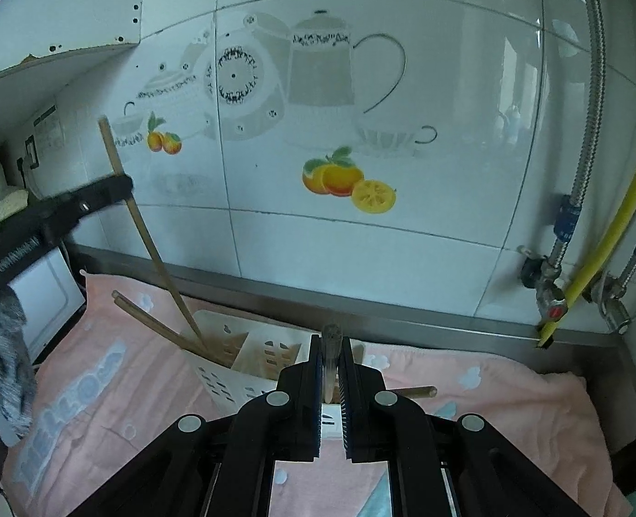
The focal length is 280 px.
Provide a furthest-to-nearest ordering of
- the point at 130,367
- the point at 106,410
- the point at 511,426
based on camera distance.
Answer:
the point at 130,367, the point at 106,410, the point at 511,426

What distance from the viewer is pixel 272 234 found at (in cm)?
34.6

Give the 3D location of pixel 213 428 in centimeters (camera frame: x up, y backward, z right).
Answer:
(-4.7, -6.4, -3.0)

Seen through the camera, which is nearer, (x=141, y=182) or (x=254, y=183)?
(x=254, y=183)

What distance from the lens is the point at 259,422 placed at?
64 mm

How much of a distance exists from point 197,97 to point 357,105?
7.18 inches

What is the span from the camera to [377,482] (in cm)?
25.6

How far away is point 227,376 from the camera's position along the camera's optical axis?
0.846 ft

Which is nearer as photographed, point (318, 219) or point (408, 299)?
point (318, 219)

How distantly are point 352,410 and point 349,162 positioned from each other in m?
0.244

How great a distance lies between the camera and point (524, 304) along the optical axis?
11.70 inches

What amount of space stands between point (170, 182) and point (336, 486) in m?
0.444

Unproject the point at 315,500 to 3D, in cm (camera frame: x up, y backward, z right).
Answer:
(-27.9, -23.9, -0.6)

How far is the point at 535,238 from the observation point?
24.9 cm

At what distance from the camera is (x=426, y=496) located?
0.038 m

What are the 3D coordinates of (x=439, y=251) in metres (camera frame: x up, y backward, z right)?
(0.009, -0.297, 0.136)

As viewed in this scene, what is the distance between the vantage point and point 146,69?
0.252 meters

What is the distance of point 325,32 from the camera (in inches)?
7.94

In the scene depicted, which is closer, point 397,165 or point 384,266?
point 397,165

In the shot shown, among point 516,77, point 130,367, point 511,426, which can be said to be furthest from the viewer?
point 130,367

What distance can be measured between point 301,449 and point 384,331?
30.5 centimetres

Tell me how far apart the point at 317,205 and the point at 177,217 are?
0.214 metres

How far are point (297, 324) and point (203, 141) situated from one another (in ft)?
0.887
